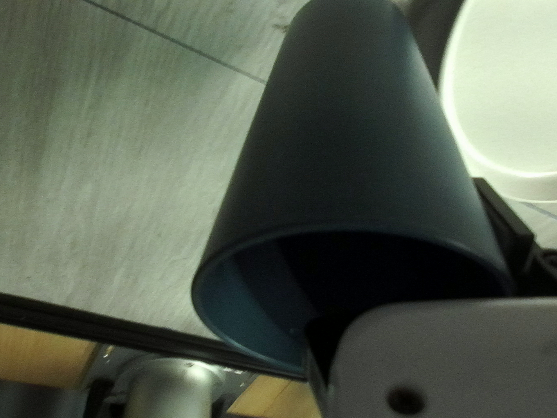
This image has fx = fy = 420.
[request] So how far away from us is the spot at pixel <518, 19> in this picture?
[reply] About 310 millimetres from the camera.
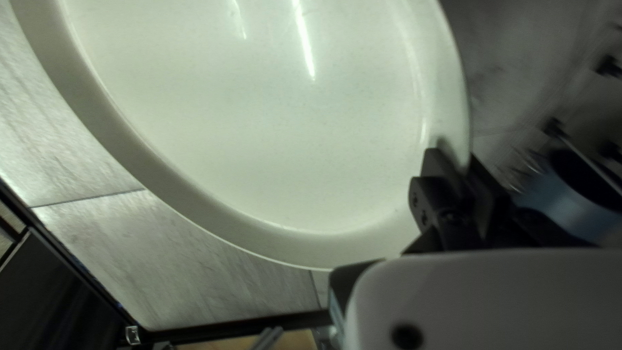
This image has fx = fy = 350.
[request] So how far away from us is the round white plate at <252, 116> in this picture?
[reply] About 200 millimetres from the camera.
